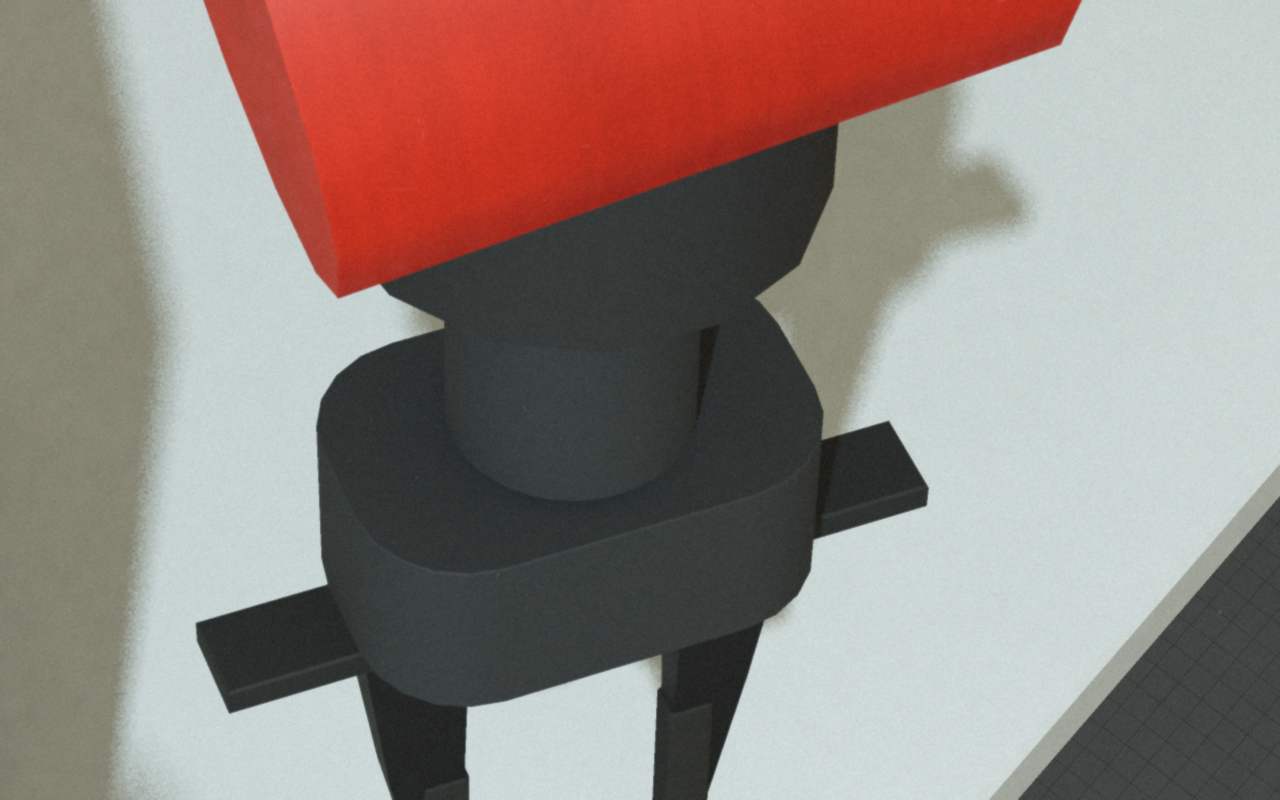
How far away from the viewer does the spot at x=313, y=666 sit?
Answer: Somewhere near 797 millimeters.
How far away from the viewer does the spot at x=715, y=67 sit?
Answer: Somewhere near 662 millimeters.
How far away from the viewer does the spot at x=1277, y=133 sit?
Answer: Somewhere near 1089 millimeters.
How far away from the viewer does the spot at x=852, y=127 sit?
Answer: Somewhere near 1092 millimeters.
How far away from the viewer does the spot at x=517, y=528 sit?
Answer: Somewhere near 773 millimeters.
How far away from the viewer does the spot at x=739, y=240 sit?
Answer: Somewhere near 712 millimeters.
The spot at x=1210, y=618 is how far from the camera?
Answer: Looks like 1972 millimeters.
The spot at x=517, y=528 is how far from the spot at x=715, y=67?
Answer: Straight line: 134 millimeters.
